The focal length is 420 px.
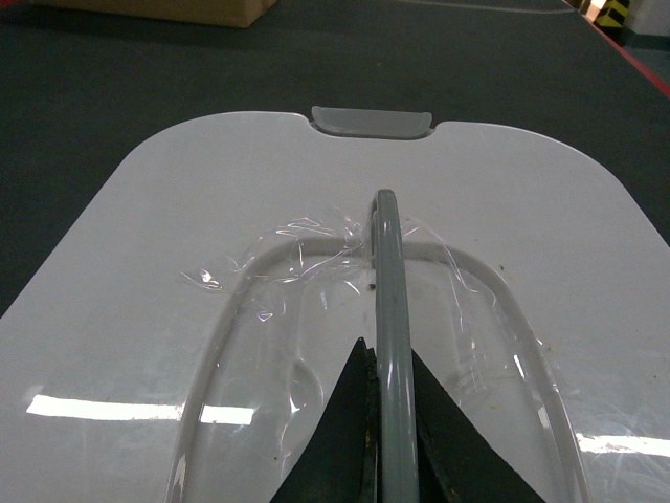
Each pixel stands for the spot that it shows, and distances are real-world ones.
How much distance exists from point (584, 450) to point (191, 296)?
12.0 cm

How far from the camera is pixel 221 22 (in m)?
0.864

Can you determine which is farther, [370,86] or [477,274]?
[370,86]

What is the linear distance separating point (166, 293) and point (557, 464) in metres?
0.122

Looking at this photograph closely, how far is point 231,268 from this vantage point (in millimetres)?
145

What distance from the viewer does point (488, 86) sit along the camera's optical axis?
73.3cm

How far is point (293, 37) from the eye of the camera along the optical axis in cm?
84.7

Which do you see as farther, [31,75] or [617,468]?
[31,75]

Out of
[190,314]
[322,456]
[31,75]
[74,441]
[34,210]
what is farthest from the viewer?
[31,75]

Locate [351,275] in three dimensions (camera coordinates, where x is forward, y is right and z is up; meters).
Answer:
(0.148, 0.003, -0.004)

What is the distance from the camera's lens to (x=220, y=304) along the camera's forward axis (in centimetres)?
13.3

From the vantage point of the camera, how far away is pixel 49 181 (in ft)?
1.496

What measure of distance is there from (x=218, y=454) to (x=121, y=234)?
91 millimetres

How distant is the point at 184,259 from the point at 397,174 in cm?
9.4

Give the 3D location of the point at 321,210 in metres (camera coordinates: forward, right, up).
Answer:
(0.167, -0.008, 0.021)

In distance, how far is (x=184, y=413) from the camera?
0.355ft

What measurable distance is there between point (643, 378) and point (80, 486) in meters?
0.151

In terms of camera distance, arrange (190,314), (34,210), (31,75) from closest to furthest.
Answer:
(190,314), (34,210), (31,75)

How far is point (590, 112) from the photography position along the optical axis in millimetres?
683

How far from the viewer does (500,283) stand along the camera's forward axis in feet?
0.477

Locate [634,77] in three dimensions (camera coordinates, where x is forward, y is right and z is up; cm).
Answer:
(81.4, 57.2, 36.5)

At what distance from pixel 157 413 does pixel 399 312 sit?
70mm
